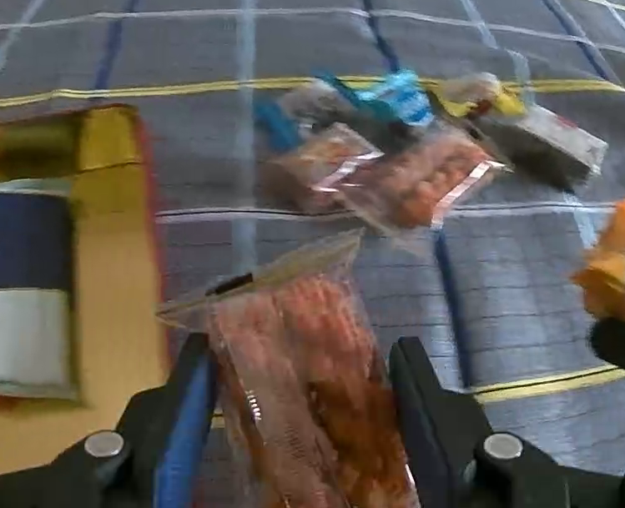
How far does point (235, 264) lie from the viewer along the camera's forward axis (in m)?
0.257

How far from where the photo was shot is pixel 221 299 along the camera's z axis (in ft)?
0.377

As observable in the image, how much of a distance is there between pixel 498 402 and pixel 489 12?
0.369m

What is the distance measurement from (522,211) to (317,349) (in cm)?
22.2

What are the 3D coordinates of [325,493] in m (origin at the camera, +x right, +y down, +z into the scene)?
(0.003, 0.053, 0.105)

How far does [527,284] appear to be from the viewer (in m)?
0.264

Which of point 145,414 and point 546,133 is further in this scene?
point 546,133

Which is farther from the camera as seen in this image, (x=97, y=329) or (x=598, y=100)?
(x=598, y=100)

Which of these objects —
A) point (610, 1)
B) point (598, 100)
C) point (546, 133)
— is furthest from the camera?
point (610, 1)

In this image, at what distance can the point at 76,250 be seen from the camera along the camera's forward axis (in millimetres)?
253

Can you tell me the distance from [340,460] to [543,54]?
1.350 feet

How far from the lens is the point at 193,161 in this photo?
0.293 metres

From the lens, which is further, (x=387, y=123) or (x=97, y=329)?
(x=387, y=123)

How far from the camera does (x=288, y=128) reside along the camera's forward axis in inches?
12.15

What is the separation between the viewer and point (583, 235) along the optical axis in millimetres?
285

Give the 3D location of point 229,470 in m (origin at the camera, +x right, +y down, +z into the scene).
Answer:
(-0.034, 0.092, 0.202)

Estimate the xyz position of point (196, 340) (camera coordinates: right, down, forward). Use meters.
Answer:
(-0.026, 0.020, 0.113)

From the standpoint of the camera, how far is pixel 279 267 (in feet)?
0.409

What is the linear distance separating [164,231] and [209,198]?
32mm

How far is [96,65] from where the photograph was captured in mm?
340

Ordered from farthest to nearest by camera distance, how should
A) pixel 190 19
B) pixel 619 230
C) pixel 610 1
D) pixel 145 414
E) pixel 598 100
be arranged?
pixel 610 1 > pixel 190 19 > pixel 598 100 > pixel 619 230 > pixel 145 414

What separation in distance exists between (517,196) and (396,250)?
0.309ft

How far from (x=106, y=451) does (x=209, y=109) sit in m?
0.276
